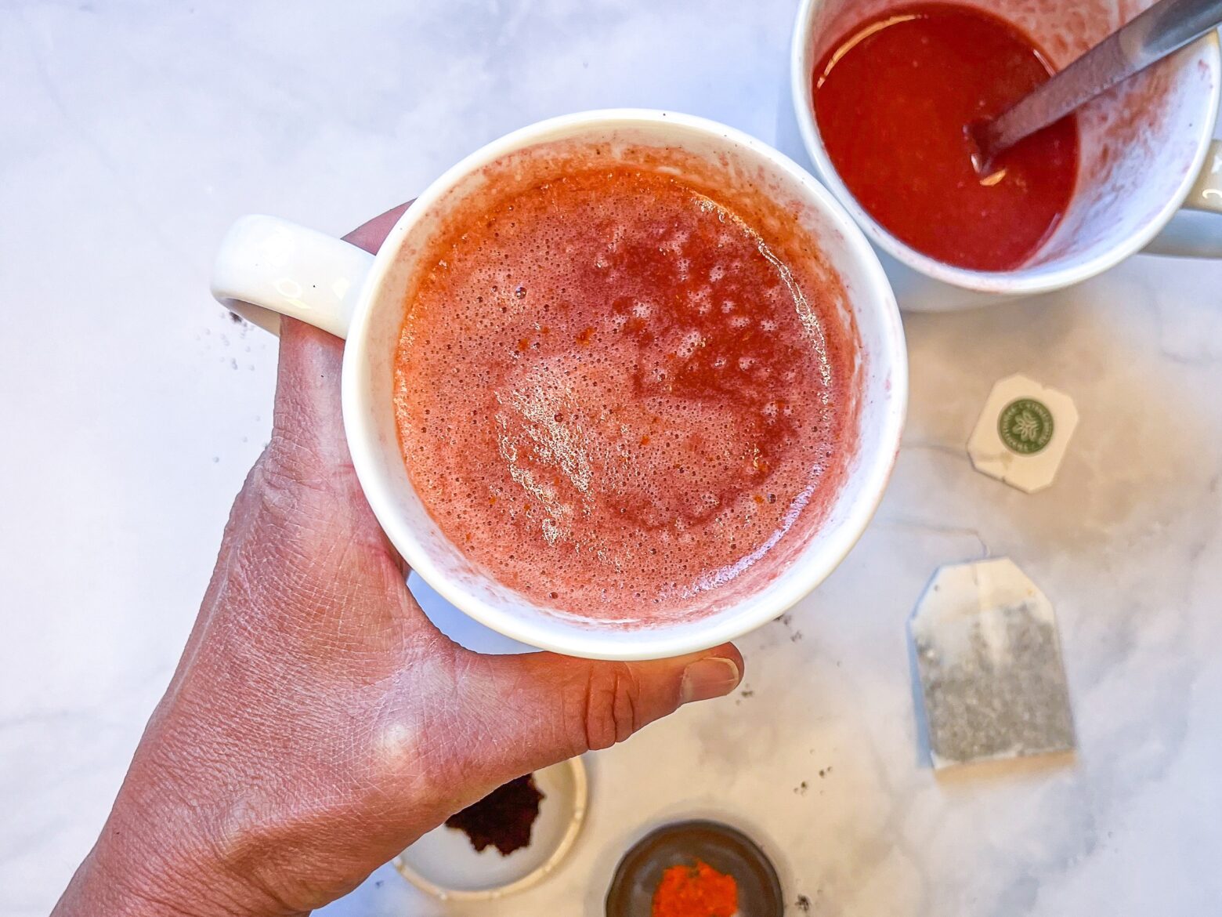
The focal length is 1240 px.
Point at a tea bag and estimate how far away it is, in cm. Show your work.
Location: (988, 665)
Endpoints: (969, 565), (1008, 755)
Size in pixels = √((1008 − 969)² + (755 − 565)²) = 194 px
Actual size ≈ 5.4 cm
Depth = focal length × actual size ÷ size in pixels = 1240 × 5.4 ÷ 194 = 34.5 cm
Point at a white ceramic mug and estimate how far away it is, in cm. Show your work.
Location: (374, 330)
Endpoints: (213, 291), (897, 433)
Size in pixels = √((897 − 213)² + (433 − 291)²) = 699 px
Actual size ≈ 13.2 cm
Depth = focal length × actual size ÷ size in pixels = 1240 × 13.2 ÷ 699 = 23.4 cm
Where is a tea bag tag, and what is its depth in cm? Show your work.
Location: (1023, 433)
Endpoints: (1003, 480), (1043, 386)
Size in pixels = √((1043 − 1003)² + (480 − 386)²) = 102 px
Actual size ≈ 2.8 cm
Depth = focal length × actual size ÷ size in pixels = 1240 × 2.8 ÷ 102 = 34.0 cm
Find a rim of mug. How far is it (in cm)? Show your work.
Location: (595, 632)
Endpoints: (341, 397), (898, 432)
Size in pixels = √((898 − 341)² + (432 − 397)²) = 558 px
Actual size ≈ 10.3 cm
Depth = focal length × actual size ÷ size in pixels = 1240 × 10.3 ÷ 558 = 22.9 cm
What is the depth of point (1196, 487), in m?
0.35
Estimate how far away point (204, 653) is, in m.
0.29
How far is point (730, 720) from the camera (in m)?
0.35
